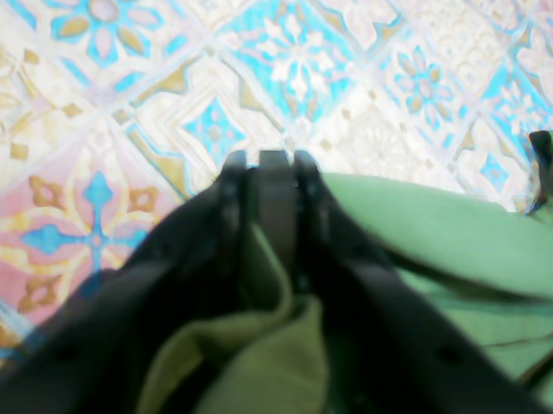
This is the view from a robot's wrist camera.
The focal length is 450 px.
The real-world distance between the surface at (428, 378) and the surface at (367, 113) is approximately 0.273 m.
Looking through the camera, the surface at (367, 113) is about 0.316 m away.
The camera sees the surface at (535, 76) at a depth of 0.439 m.
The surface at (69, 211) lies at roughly 0.205 m from the camera.
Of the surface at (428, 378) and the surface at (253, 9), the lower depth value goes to the surface at (428, 378).
